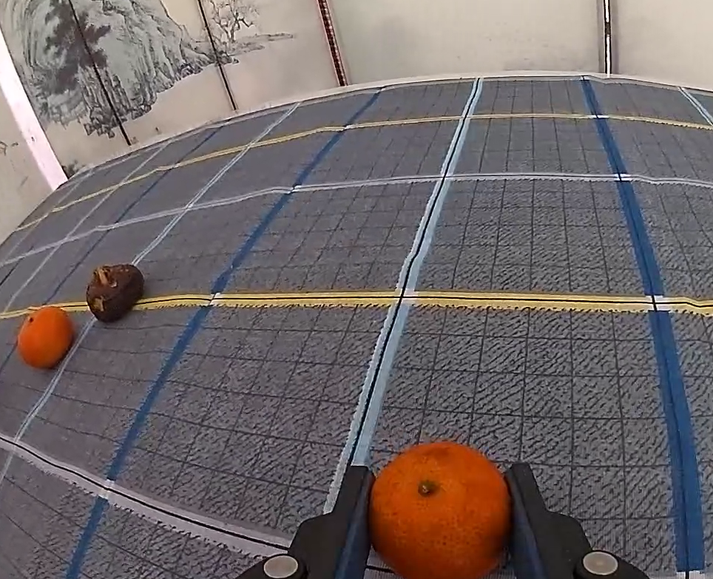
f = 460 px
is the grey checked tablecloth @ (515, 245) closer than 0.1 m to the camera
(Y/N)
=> N
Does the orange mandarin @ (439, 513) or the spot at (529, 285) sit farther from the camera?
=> the spot at (529, 285)
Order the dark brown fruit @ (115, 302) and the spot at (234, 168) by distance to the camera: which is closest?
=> the dark brown fruit @ (115, 302)
